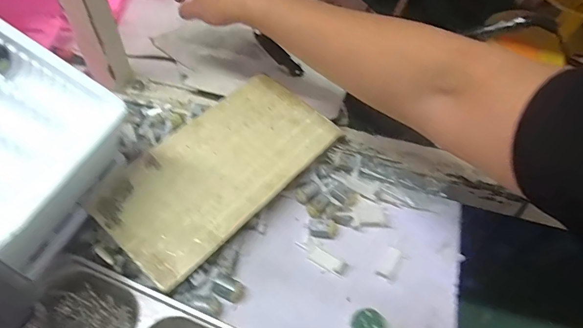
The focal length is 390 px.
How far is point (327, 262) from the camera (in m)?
0.42
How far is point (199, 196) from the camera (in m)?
0.43
